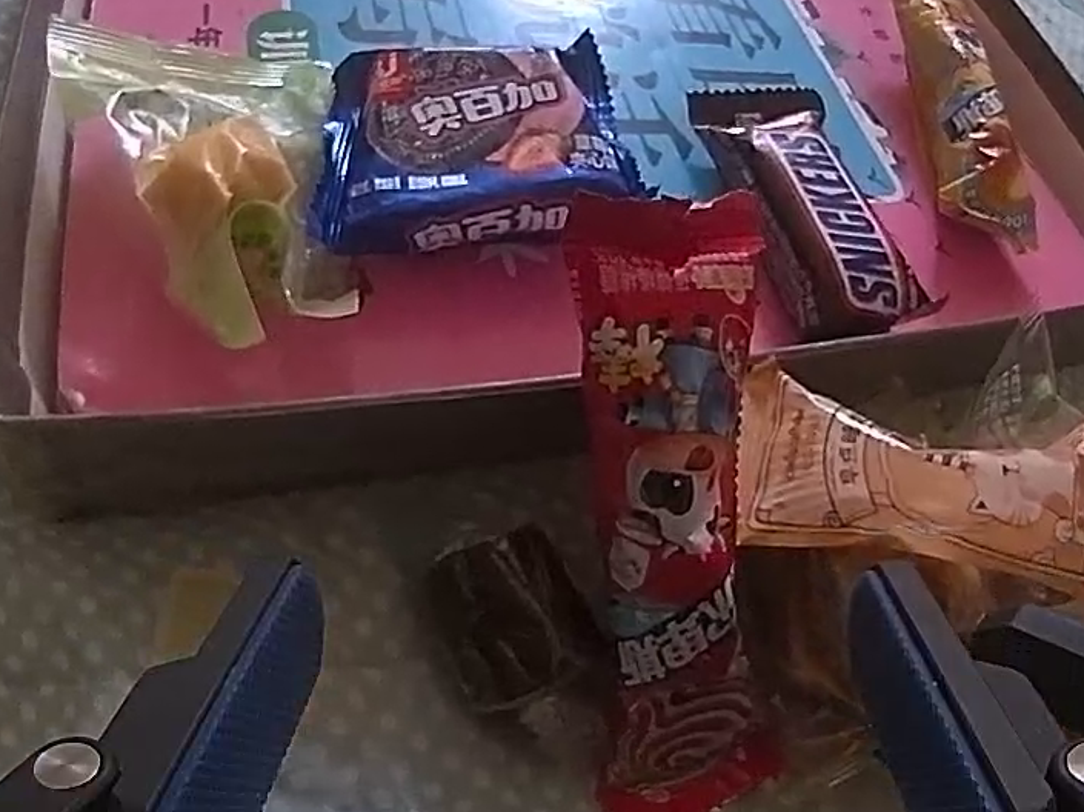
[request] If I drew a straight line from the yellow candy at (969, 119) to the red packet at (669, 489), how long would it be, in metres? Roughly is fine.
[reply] 0.17 m
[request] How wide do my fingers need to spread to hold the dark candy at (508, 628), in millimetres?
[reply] 27 mm
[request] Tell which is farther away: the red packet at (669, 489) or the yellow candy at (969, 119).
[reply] The yellow candy
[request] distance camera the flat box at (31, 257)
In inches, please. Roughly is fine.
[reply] 7 in
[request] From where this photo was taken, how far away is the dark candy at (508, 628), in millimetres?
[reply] 158 mm
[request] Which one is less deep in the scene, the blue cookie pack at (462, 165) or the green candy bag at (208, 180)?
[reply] The green candy bag
